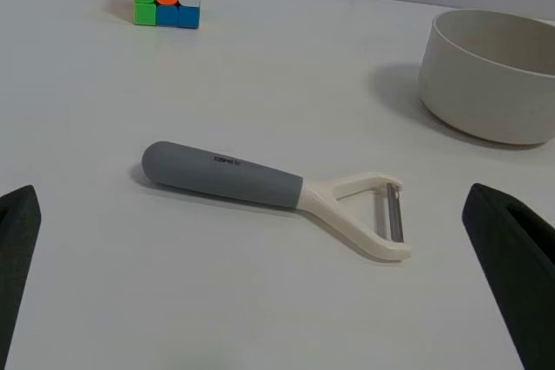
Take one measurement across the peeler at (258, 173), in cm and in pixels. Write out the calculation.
True span ≈ 13.5 cm
Opposite edges: (163, 141), (401, 223)
Apparent span = √((401 − 163)² + (223 − 141)²) = 252 px
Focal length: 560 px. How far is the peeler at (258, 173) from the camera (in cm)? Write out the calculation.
Depth = focal length × true span / apparent span = 560 × 13.5 / 252 = 30.0 cm
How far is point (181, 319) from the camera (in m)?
0.240
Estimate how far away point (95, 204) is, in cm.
29.2
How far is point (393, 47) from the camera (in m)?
0.498
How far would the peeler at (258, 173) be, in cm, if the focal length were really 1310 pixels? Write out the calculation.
Depth = focal length × true span / apparent span = 1310 × 13.5 / 252 = 70.2 cm
